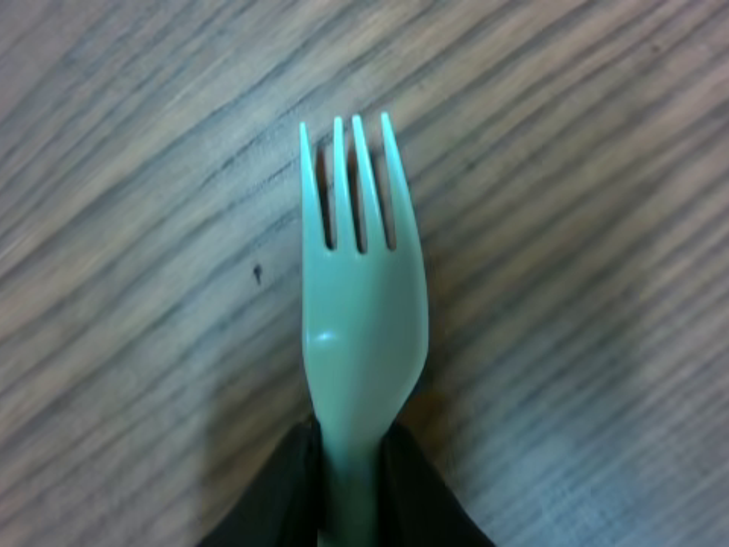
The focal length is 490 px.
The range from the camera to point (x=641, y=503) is 0.102 m.
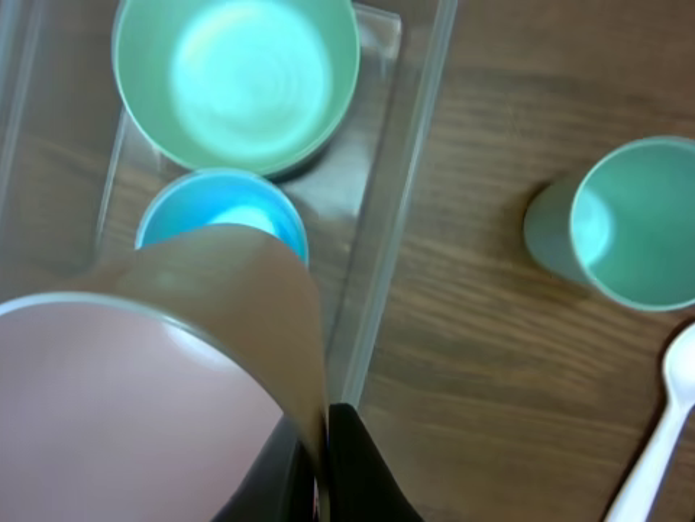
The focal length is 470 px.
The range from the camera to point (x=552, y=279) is 0.298 m.
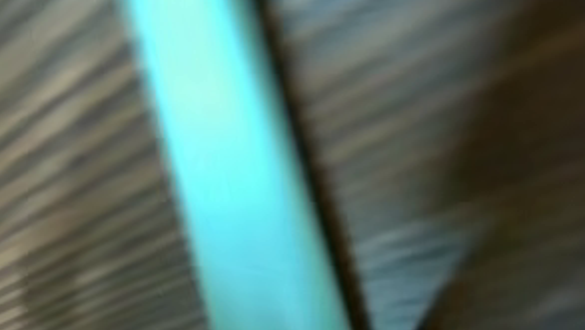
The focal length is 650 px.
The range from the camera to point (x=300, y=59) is 0.080 m.
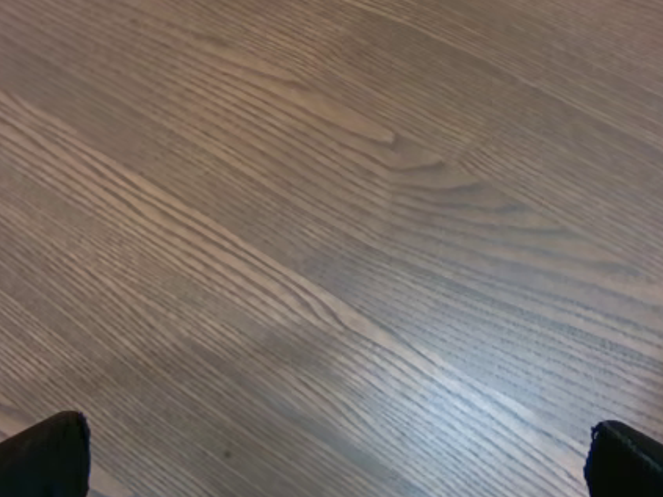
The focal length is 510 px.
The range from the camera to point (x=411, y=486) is 0.291 m.
